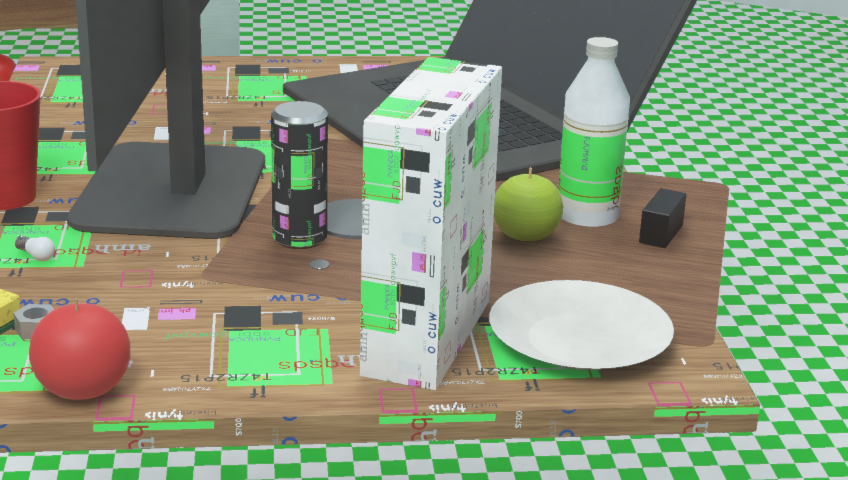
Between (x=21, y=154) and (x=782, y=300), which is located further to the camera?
(x=782, y=300)

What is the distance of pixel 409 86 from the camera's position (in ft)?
3.900

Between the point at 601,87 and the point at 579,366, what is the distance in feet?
1.148

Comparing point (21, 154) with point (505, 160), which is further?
point (505, 160)

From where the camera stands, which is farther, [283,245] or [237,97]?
[237,97]

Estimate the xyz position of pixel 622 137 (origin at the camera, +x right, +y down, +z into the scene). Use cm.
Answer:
(19.6, -10.1, 146.6)

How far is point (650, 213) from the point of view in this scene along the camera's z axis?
144.4 centimetres

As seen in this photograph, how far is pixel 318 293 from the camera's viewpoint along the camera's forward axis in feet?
4.407

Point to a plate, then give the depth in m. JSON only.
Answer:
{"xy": [581, 324], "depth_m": 1.298}

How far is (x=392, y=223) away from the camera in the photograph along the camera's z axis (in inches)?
45.12

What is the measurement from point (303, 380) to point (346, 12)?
3269 mm

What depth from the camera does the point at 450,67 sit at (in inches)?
48.61

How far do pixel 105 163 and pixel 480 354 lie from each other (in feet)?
1.746

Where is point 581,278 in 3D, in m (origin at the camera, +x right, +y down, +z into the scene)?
(0.147, 0.036, 1.388)

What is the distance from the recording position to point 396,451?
7.508 ft

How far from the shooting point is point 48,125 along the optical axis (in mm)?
1698

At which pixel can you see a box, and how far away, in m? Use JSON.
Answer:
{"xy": [427, 219], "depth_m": 1.135}

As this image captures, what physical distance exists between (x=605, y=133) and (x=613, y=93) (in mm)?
40

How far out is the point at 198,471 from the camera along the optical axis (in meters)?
2.223
